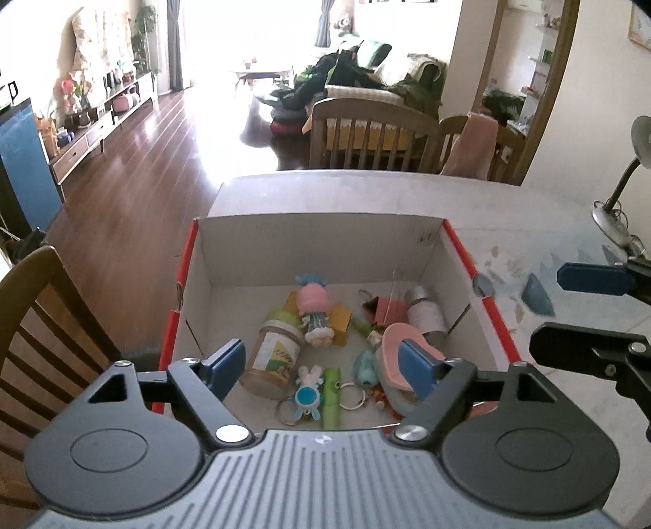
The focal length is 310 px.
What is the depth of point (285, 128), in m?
2.220
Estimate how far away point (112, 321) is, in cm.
112.9
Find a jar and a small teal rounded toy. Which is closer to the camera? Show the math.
Jar: at (269, 373), depth ≈ 25.4 cm
Small teal rounded toy: at (365, 375), depth ≈ 28.0 cm
Comparison: 25.4 < 28.0
Closer to the camera: jar
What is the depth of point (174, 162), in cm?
203.1
